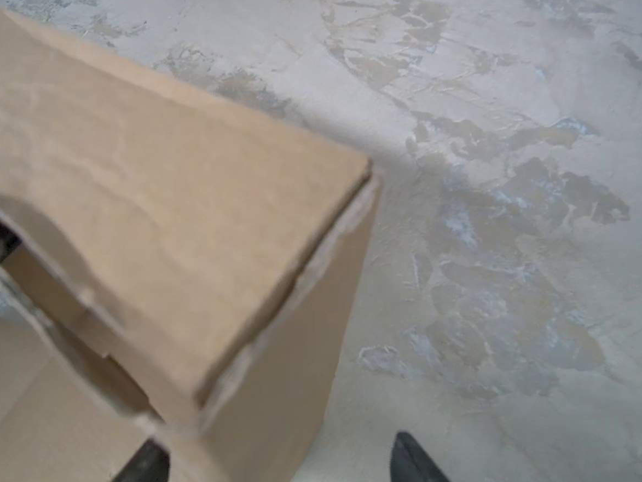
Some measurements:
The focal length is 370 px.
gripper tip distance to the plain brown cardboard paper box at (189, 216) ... 2.6 inches
